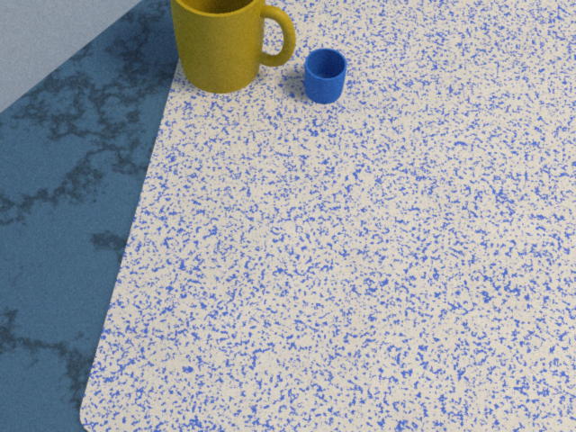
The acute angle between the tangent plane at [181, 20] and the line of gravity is 1 deg.
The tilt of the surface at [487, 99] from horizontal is 0 deg.
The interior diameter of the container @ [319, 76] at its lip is 3cm.
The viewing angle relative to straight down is 31 deg.
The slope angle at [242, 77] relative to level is 85 deg.
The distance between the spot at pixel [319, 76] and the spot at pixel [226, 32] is 11cm.
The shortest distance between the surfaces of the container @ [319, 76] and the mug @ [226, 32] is 1cm.
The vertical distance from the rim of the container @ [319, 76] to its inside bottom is 3cm.
